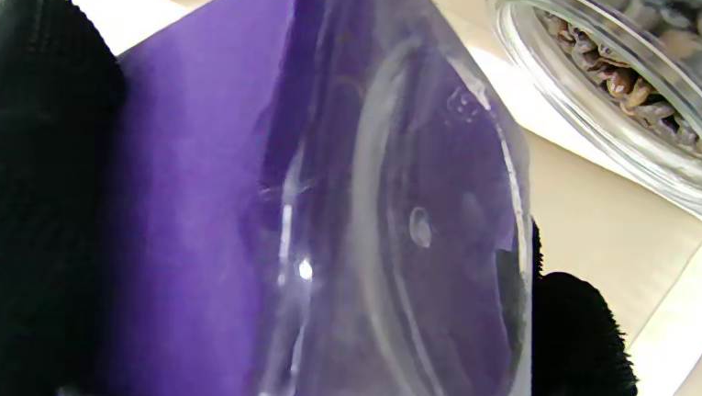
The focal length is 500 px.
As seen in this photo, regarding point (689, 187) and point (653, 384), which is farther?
point (653, 384)

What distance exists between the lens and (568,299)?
11.4 centimetres

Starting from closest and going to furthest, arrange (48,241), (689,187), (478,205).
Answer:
(48,241) < (478,205) < (689,187)

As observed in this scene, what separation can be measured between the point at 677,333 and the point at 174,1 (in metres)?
0.951

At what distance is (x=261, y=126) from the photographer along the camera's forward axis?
6.0cm

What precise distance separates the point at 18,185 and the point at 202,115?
0.078 feet

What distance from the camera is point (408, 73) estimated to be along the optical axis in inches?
2.98

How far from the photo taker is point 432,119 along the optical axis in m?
0.079

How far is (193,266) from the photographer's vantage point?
0.059m

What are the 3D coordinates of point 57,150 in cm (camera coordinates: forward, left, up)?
(6.1, 3.8, 0.6)

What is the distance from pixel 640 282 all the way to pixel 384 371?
1.275 ft

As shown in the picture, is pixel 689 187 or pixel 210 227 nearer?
pixel 210 227

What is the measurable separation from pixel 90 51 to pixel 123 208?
24mm

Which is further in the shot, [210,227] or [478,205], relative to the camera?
[478,205]

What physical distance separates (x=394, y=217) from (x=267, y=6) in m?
0.033

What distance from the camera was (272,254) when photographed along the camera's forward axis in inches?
2.23

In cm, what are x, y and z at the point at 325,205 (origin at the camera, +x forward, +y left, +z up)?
(6.1, 0.3, -0.1)

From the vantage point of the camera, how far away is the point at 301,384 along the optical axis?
0.183 feet

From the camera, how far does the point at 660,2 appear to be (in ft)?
0.391

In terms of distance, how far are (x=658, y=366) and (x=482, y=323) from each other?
349 mm

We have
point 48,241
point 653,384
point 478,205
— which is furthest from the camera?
point 653,384

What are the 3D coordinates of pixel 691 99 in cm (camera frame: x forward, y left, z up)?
(12.1, -7.5, 2.2)

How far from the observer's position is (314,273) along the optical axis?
59 mm
